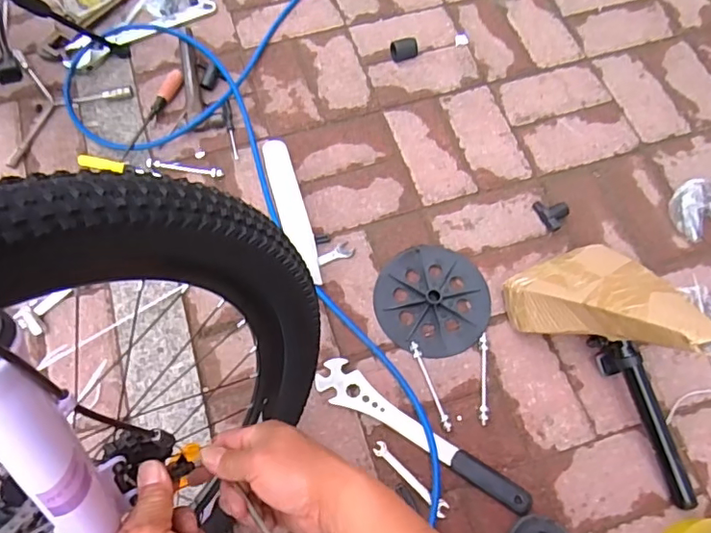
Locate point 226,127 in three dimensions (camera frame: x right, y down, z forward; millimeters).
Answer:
(-220, -237, 926)

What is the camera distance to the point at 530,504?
27.62 inches

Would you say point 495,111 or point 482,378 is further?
point 495,111

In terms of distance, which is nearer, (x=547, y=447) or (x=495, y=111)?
(x=547, y=447)

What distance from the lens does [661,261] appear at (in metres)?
0.875

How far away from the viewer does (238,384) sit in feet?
2.505

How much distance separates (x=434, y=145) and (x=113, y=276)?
0.686 m

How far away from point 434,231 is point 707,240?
1.370ft

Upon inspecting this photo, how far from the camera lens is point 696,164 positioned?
37.05 inches

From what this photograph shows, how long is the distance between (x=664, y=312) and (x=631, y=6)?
762mm

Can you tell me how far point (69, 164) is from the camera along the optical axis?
886mm

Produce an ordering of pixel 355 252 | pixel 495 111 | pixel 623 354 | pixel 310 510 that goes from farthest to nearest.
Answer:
pixel 495 111
pixel 355 252
pixel 623 354
pixel 310 510

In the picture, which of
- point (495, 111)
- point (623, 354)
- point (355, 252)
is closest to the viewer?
point (623, 354)

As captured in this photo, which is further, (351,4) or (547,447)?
(351,4)

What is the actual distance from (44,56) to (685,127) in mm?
1139

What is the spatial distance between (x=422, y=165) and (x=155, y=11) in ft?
1.936

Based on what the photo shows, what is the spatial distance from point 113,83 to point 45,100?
0.117 metres

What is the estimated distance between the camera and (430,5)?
106.8 cm

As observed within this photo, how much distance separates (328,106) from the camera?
0.959 meters

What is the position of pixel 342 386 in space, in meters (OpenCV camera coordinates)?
(-0.019, 0.168, 0.769)

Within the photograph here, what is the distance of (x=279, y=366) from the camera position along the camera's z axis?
0.585 metres

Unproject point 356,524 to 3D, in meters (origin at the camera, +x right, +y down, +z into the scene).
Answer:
(0.000, 0.185, 0.394)

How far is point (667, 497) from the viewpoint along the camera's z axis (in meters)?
0.717
